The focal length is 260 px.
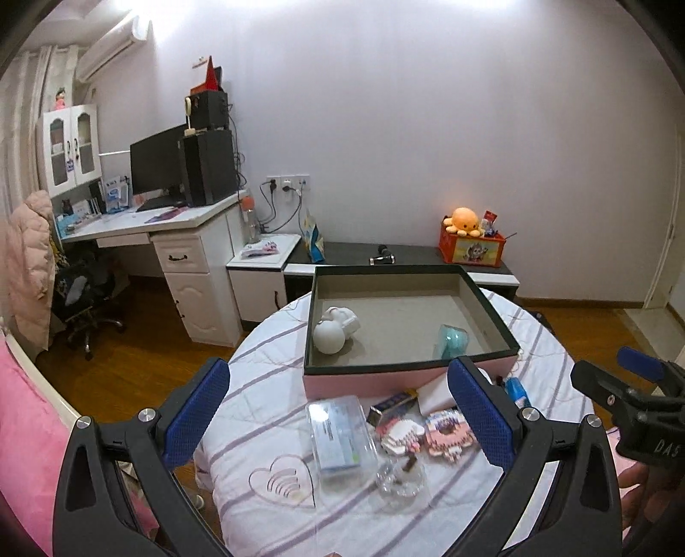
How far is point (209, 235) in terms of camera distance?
1073 millimetres

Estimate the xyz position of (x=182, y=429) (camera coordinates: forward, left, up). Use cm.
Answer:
(6.4, 4.9, -4.7)

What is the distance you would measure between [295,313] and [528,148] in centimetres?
154.3

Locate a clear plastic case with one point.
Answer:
(341,437)

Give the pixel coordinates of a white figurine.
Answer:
(336,330)

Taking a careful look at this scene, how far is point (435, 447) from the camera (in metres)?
0.22

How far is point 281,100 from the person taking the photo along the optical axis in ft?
3.72

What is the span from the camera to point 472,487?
7.13 inches

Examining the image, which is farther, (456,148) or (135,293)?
(135,293)

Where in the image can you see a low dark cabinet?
(407, 253)

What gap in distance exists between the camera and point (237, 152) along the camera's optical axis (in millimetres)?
1299

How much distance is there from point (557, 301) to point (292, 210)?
79.32 inches

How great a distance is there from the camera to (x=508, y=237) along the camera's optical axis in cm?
134.0

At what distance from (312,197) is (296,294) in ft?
1.78

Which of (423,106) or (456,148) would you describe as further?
(456,148)

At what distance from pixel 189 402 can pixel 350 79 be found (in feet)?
4.75

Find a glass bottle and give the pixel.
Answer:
[400,474]

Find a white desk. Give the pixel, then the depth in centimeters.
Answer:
(141, 223), 102.4 centimeters

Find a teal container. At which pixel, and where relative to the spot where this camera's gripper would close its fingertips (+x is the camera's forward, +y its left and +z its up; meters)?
(452, 341), offset (0.180, -0.150, -0.041)

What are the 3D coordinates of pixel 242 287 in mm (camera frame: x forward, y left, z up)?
(1283, 474, -26)

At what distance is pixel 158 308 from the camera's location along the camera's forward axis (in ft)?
5.34

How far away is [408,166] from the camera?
1.25 meters

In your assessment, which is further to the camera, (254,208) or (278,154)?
(254,208)
